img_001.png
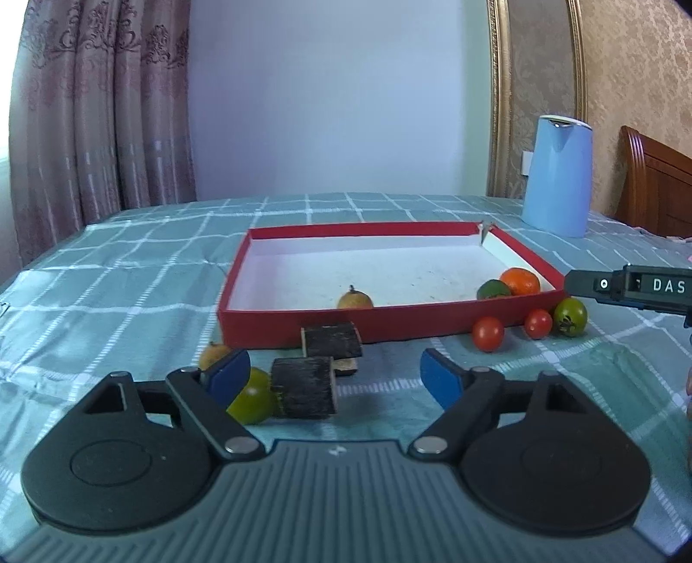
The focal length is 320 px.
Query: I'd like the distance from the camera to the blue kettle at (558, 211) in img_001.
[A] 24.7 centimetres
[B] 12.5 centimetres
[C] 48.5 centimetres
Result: [C] 48.5 centimetres
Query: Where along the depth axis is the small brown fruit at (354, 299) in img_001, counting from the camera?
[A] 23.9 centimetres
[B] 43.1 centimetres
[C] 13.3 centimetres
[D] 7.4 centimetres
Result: [A] 23.9 centimetres
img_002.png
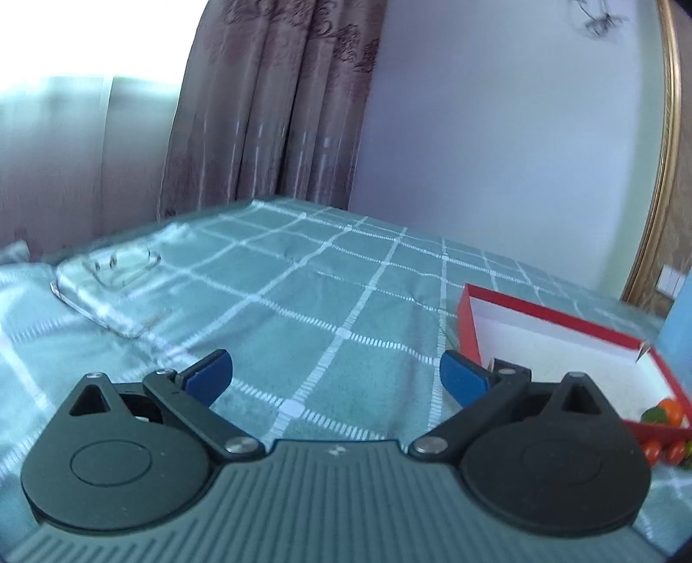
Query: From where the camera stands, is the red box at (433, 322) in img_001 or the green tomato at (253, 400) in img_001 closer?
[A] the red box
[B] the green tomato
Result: [B] the green tomato
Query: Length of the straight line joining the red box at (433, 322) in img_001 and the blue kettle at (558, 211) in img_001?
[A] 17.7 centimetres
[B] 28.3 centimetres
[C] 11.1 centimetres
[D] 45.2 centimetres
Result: [D] 45.2 centimetres
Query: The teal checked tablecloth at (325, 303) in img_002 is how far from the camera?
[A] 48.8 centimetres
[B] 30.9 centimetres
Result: [B] 30.9 centimetres
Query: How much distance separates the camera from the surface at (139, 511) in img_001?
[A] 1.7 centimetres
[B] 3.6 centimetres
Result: [B] 3.6 centimetres
